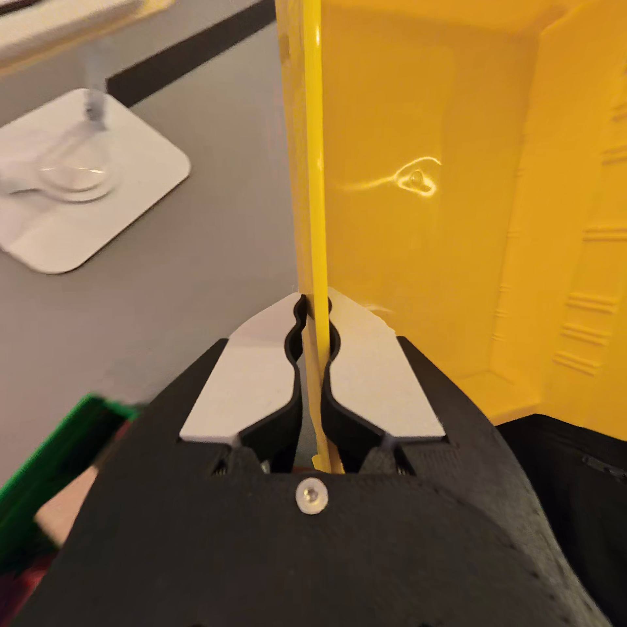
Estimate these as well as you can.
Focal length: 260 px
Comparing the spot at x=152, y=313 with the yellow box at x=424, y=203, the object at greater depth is the spot at x=152, y=313.
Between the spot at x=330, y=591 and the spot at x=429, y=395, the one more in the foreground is the spot at x=330, y=591.
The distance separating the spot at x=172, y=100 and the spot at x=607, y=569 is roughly 715 millimetres.
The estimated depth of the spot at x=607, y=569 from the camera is 220 millimetres.
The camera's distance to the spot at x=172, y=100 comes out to 387 millimetres.
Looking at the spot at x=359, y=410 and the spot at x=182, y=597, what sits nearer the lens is the spot at x=182, y=597.
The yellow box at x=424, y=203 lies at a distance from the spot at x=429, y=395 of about 162 millimetres.
